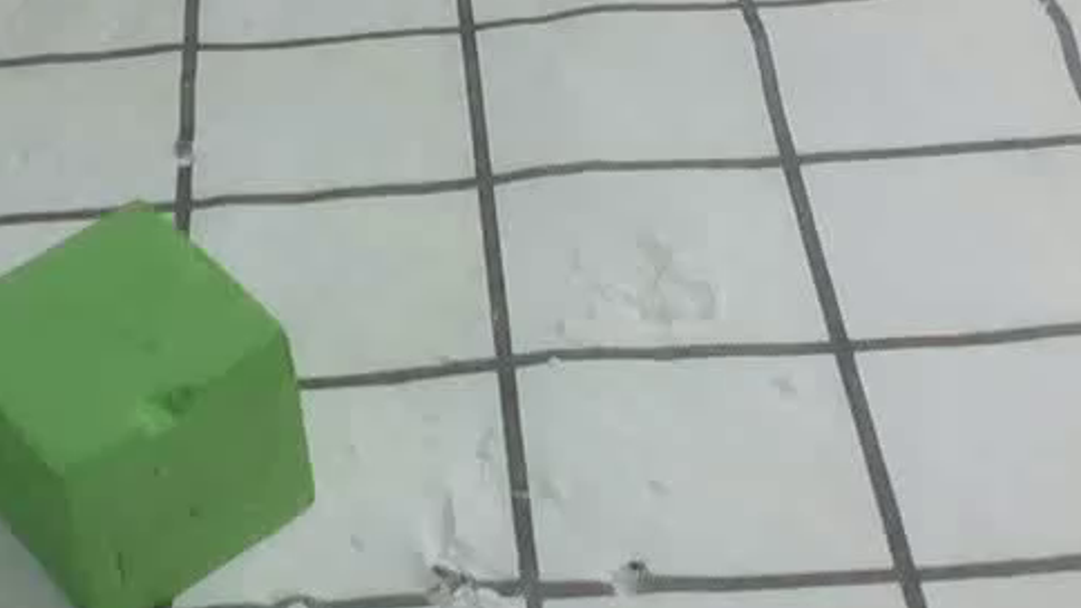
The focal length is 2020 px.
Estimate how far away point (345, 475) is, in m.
0.26
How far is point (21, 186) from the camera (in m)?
0.31
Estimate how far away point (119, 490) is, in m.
0.23
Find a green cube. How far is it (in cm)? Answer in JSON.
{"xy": [126, 407], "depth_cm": 22.8}
